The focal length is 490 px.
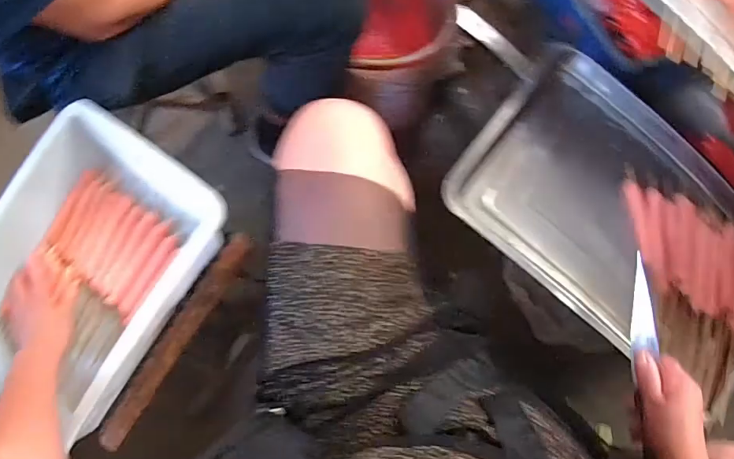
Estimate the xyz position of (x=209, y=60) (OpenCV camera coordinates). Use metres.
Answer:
(-0.201, -0.226, 0.586)

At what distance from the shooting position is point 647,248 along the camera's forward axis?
564mm

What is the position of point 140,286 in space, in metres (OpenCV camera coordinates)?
(-0.271, 0.062, 0.532)

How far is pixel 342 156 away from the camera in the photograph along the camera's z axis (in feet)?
1.427

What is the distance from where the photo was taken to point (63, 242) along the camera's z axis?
548mm

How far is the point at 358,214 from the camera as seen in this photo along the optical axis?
43.9cm

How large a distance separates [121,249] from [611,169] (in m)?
0.654

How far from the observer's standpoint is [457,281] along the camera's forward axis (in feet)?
2.692

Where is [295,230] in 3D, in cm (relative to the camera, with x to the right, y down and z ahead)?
(-6.4, 0.0, 43.3)

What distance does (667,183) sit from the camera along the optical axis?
1.958 ft

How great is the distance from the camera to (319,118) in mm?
447

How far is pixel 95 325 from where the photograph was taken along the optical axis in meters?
0.532

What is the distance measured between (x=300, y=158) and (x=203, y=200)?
123mm

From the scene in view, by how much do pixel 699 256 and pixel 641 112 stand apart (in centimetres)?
22.4

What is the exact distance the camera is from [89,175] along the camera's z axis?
563 mm

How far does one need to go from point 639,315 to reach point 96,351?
0.616m
